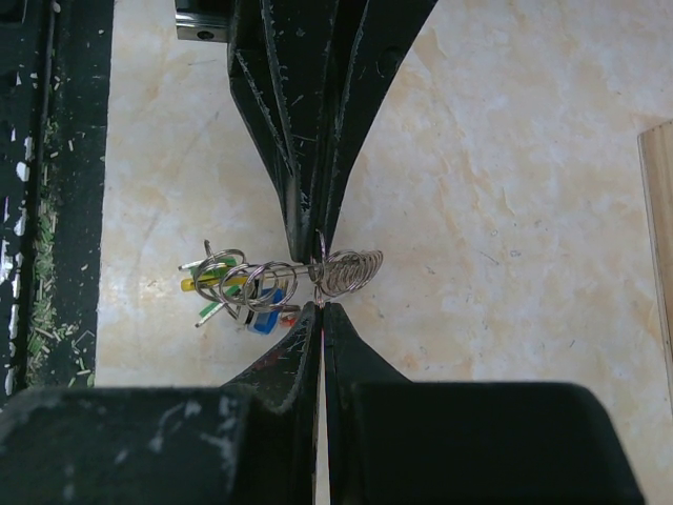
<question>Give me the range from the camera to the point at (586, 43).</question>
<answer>0.402m</answer>
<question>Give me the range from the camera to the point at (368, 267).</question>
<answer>0.192m</answer>
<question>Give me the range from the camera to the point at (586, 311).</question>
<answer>0.353m</answer>
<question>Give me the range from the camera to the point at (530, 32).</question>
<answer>0.384m</answer>
